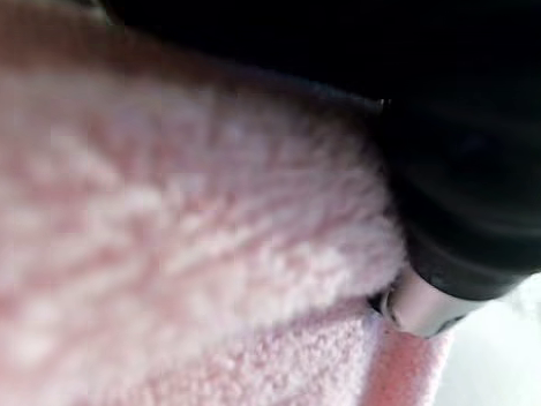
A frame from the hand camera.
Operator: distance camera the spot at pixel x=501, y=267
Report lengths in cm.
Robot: 6.7cm.
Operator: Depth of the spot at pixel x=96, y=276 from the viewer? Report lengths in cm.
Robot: 5.8cm.
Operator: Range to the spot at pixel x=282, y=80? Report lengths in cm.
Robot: 7.5cm.
